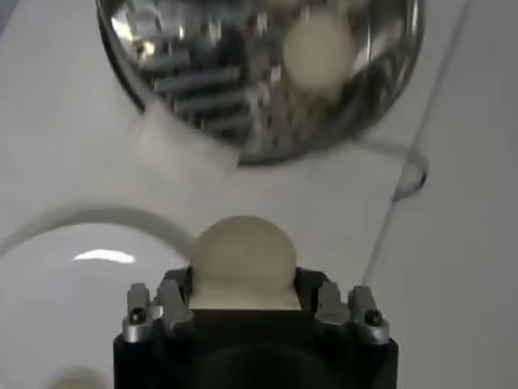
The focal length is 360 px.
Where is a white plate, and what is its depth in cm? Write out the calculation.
Pixel: (38, 323)
Edge pixels: (66, 227), (66, 368)
Span in pixels = 368 - 227 = 141 px
Physical span ≈ 17.8 cm
Depth = focal length · physical span / span in pixels = 360 · 17.8 / 141 = 45.4 cm
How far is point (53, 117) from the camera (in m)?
0.45
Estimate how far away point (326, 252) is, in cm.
53.7
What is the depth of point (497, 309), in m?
0.62
